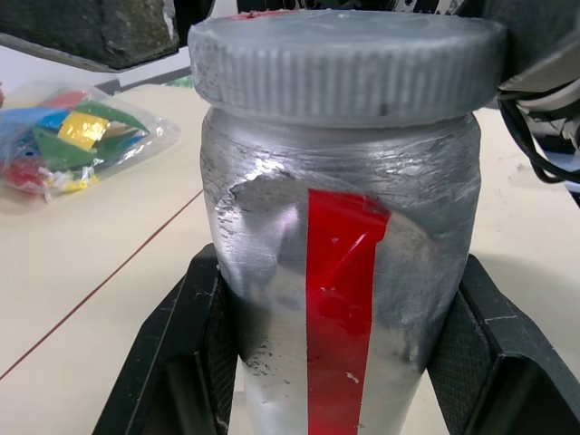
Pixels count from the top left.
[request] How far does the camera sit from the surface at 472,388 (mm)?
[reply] 62
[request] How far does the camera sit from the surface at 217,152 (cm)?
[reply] 6.0
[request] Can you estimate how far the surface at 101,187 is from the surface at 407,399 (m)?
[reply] 0.364
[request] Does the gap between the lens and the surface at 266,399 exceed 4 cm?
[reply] Yes
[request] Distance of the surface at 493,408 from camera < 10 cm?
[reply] Yes
